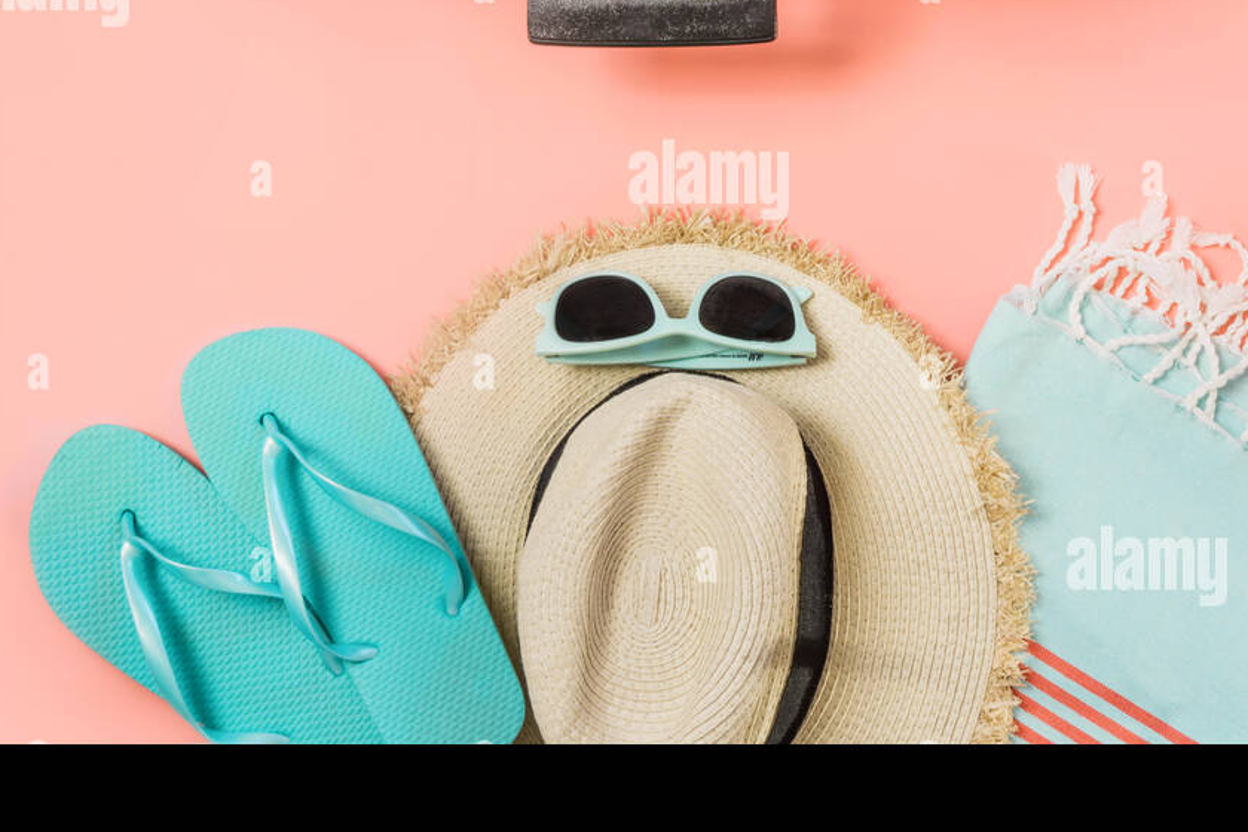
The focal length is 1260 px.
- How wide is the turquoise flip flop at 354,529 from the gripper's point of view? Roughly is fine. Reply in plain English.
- About 99 millimetres, judging by the image.
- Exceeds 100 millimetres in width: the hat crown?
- yes
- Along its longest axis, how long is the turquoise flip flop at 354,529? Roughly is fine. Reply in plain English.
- Somewhere around 263 millimetres.
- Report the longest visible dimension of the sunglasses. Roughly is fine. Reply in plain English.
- My estimate is 141 millimetres.
